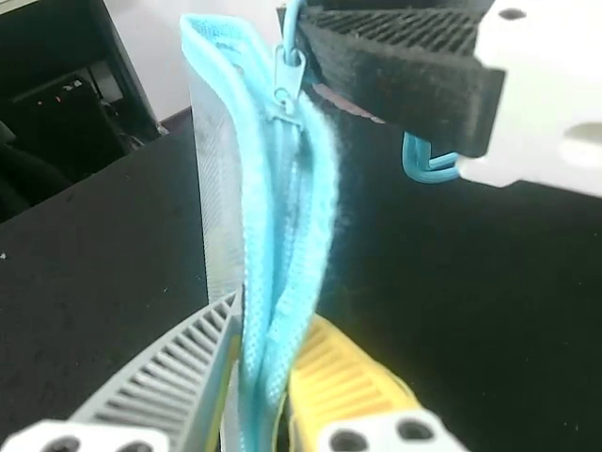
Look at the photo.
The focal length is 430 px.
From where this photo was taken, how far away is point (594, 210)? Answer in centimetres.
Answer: 30.5cm
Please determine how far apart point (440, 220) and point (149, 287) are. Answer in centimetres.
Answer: 23.0cm
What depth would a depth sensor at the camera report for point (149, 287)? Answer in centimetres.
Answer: 33.4cm
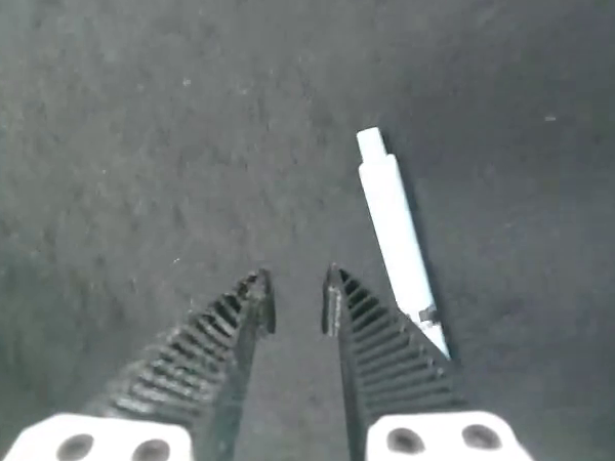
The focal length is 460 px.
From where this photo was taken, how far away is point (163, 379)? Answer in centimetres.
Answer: 9.0cm
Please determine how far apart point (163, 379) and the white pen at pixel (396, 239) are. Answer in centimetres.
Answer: 9.3cm
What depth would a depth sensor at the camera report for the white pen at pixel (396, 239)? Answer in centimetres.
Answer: 15.8cm
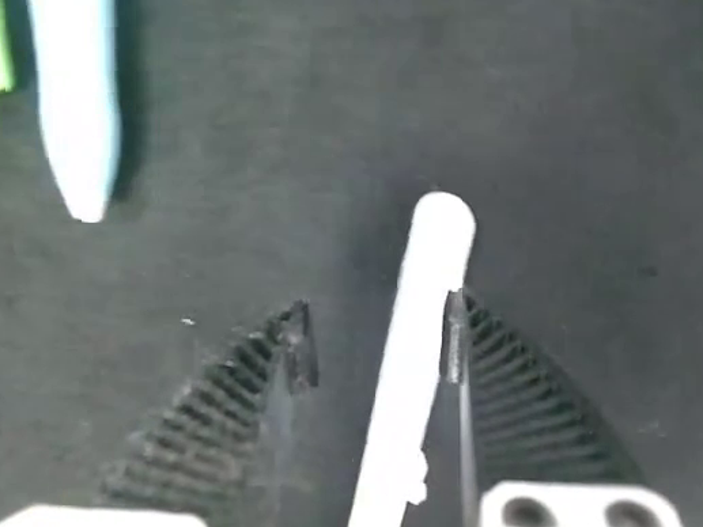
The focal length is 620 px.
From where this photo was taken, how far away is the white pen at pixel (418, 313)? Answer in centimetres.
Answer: 14.1cm
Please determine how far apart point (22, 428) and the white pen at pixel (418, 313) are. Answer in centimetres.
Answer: 9.8cm
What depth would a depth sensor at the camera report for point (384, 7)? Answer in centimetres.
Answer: 11.4cm
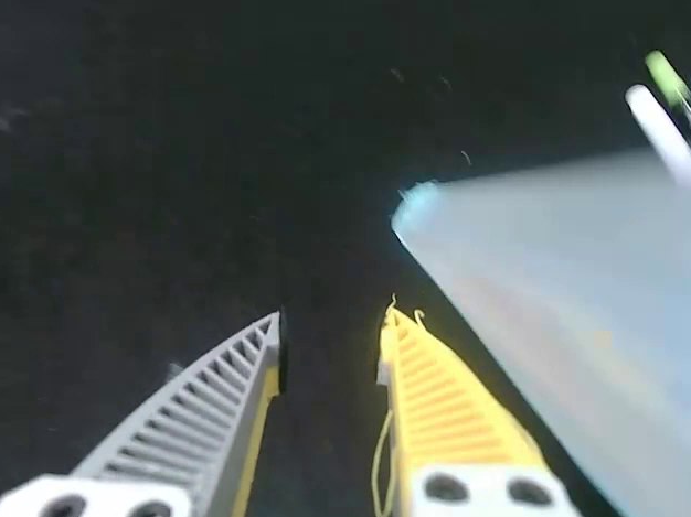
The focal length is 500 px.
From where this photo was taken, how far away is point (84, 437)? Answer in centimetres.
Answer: 23.6cm
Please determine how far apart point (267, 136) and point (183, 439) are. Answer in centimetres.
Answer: 22.5cm
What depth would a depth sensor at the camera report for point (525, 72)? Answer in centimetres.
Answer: 30.1cm
